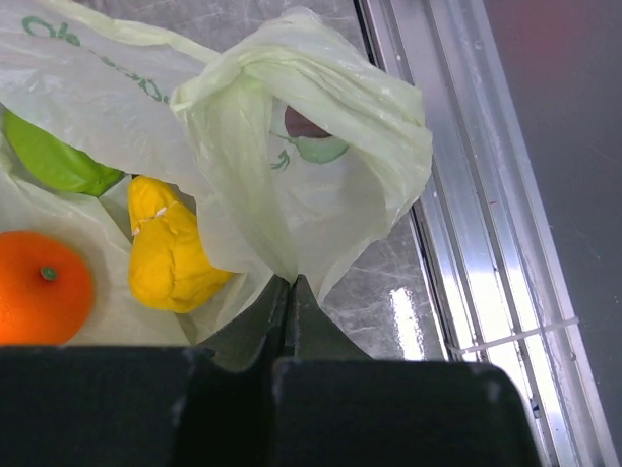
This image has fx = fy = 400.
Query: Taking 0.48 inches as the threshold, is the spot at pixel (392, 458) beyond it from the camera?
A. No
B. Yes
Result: B
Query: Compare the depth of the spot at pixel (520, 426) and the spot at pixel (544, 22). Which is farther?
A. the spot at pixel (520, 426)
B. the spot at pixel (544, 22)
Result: B
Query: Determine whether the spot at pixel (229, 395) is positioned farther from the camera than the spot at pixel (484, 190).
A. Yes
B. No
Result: B
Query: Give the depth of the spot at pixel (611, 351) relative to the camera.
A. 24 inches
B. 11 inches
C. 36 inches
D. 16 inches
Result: B
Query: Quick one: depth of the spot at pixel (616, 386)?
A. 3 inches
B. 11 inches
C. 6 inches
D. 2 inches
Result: B
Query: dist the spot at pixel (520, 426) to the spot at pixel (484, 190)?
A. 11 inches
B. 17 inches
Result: A
